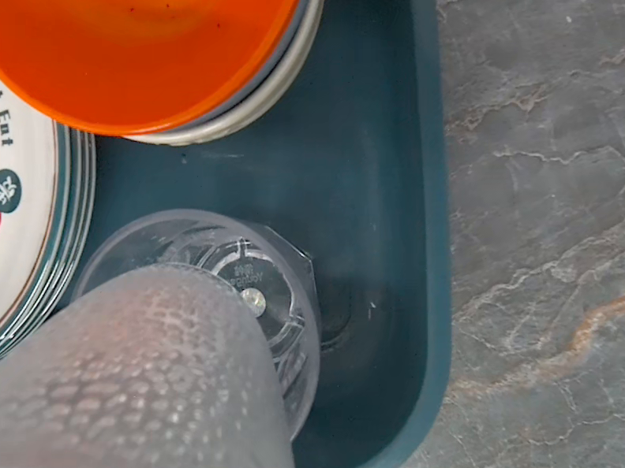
Report the point-to-point distance between the point at (234, 172) and the point at (611, 99). I need it in mm.
166 mm.
The point at (594, 35): more than 400 mm from the lens or not? Answer yes or no.
No.
Distance of the point at (291, 134) from the lens? I need it in mm.
245 mm.
Distance from camera to the point at (328, 78): does it exceed 360 mm? Answer yes or no.
No.
Would you say the point at (237, 160) sits under 100 mm away from the camera? Answer yes or no.
No.
Report the depth value at the point at (234, 172). I need it in mm.
250 mm.
